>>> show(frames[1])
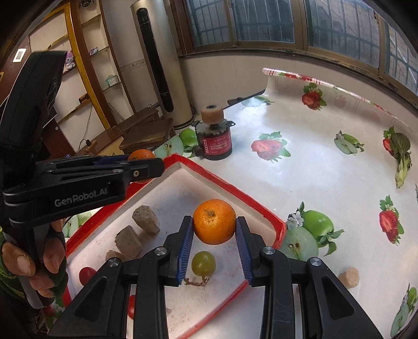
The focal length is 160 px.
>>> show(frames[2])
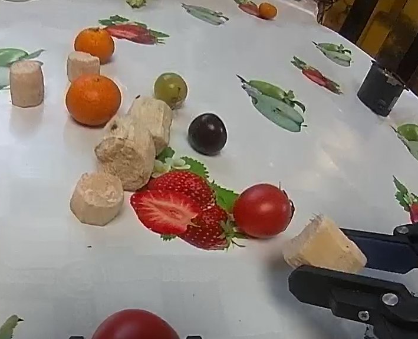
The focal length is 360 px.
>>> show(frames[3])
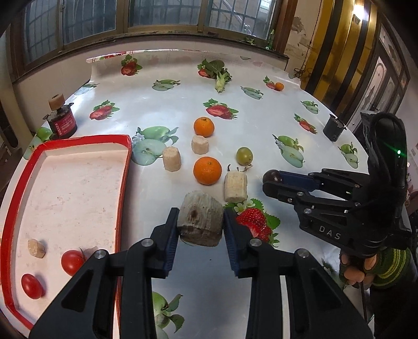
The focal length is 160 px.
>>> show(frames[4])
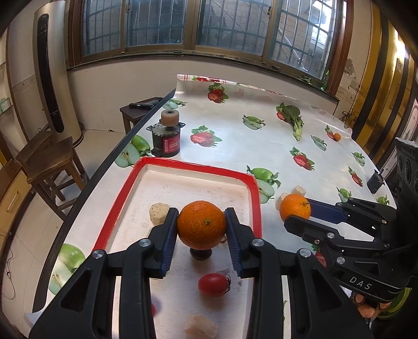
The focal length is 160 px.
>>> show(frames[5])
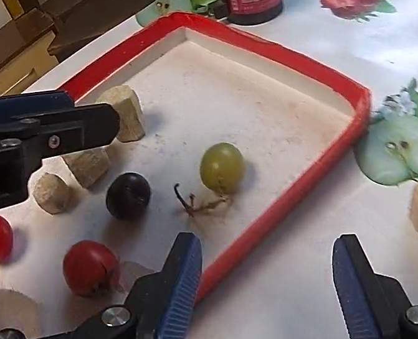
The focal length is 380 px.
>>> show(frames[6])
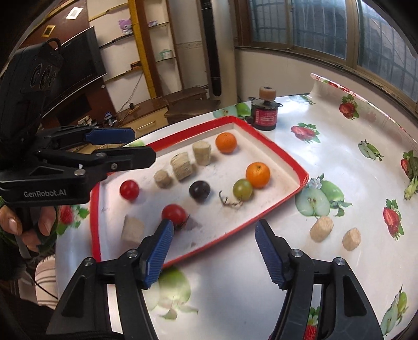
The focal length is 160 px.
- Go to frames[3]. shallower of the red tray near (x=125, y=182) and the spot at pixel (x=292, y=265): The spot at pixel (x=292, y=265)
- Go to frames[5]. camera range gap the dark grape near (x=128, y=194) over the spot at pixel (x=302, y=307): 4.4 centimetres
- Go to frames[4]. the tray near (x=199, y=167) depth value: 27.5 centimetres
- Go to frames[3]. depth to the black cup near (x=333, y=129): 34.1 centimetres
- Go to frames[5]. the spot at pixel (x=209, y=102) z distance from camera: 27.4 centimetres
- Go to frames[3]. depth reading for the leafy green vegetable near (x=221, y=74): 43.9 centimetres
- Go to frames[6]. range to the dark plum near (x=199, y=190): 20.7 centimetres
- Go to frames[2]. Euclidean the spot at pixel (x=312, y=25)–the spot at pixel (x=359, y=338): 72.7 centimetres
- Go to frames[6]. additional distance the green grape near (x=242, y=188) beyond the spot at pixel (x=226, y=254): 3.0 centimetres
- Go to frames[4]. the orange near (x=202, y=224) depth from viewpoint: 10.2 centimetres
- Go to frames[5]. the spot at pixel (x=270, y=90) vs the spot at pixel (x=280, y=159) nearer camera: The spot at pixel (x=280, y=159)
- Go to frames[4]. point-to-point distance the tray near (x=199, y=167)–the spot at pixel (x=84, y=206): 20.4 centimetres
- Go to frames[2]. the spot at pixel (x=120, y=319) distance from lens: 10.0 centimetres
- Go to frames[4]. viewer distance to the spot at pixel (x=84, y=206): 19.8 centimetres
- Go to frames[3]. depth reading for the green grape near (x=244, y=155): 23.0 centimetres
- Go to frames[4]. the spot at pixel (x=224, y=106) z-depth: 52.6 centimetres
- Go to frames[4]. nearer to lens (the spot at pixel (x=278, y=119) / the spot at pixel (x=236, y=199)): The spot at pixel (x=236, y=199)
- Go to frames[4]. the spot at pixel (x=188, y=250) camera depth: 19.8 centimetres
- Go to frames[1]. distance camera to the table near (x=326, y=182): 20.6 centimetres
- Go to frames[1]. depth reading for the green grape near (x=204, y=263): 14.4 centimetres
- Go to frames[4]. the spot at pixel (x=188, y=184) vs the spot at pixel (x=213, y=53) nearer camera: The spot at pixel (x=188, y=184)
